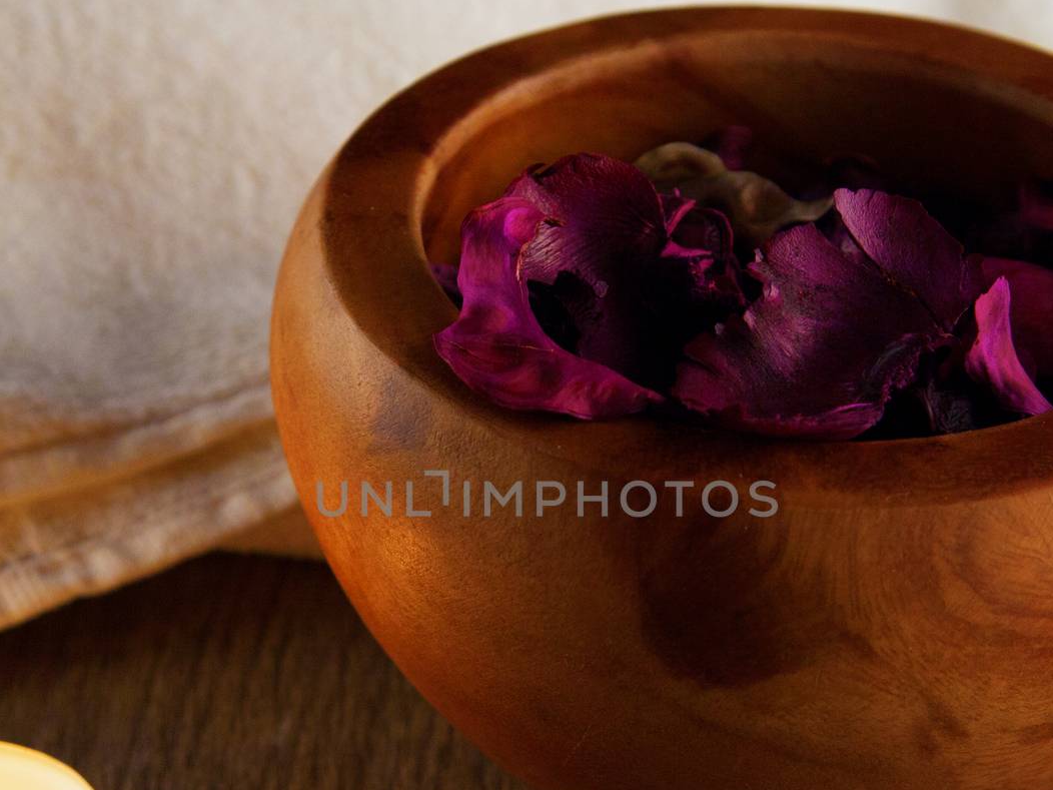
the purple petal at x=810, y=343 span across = 2.9 cm
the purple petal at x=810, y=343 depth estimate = 30.7 cm
